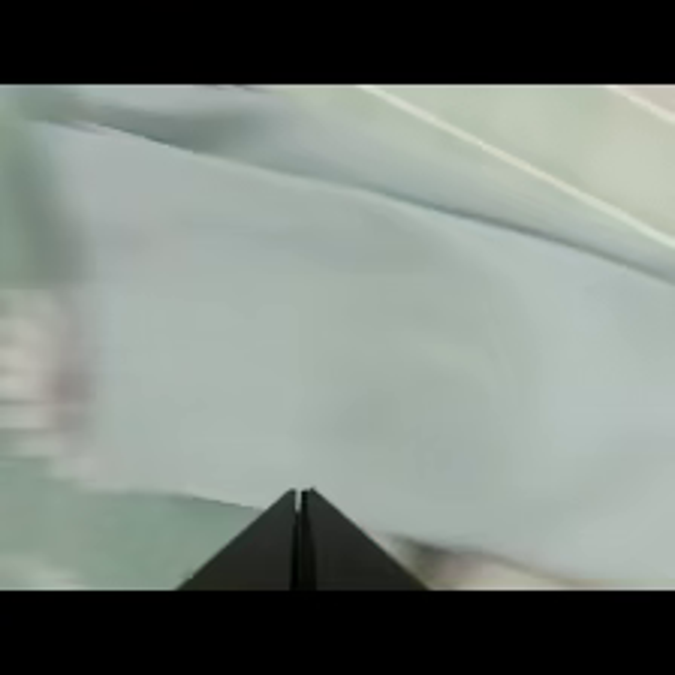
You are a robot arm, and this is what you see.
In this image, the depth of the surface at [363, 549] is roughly 15.1 centimetres.
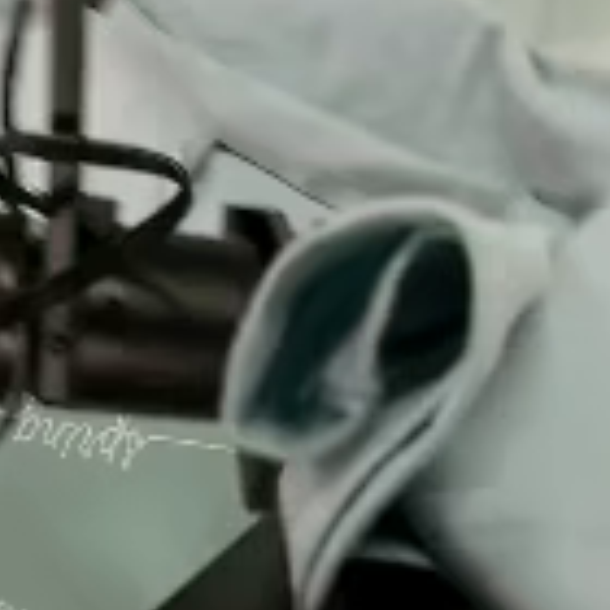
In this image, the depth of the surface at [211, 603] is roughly 14.2 centimetres.
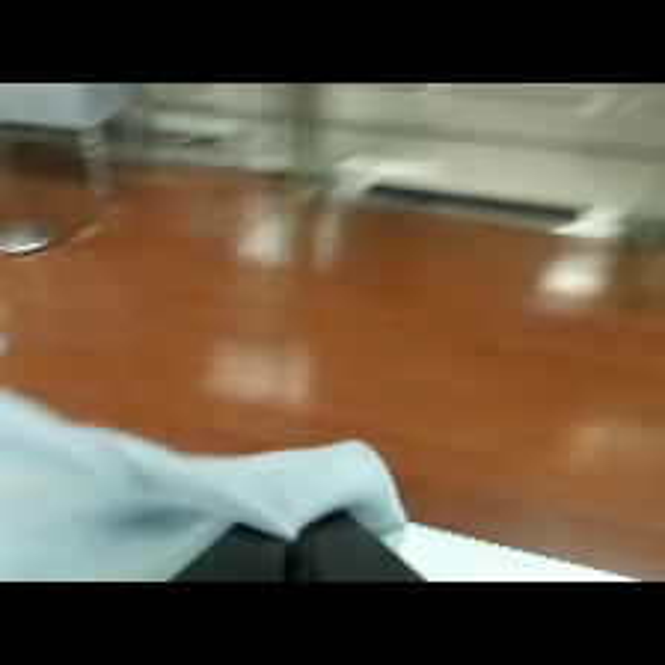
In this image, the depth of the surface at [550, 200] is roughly 144.4 centimetres.
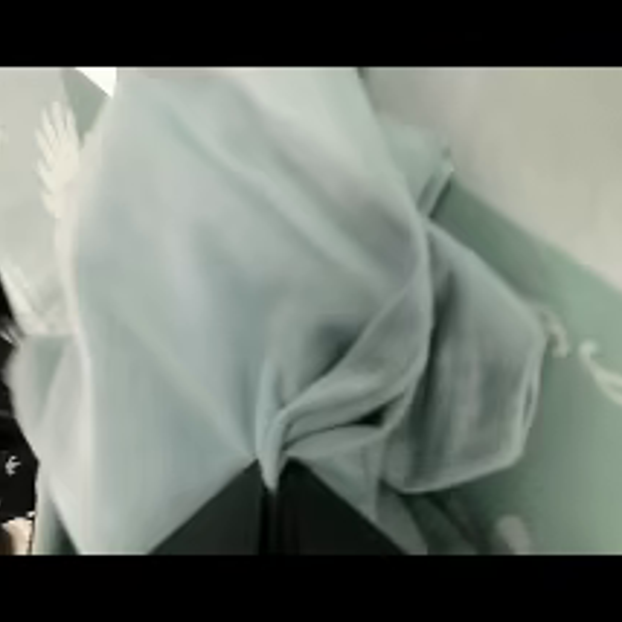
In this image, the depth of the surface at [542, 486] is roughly 19.4 centimetres.
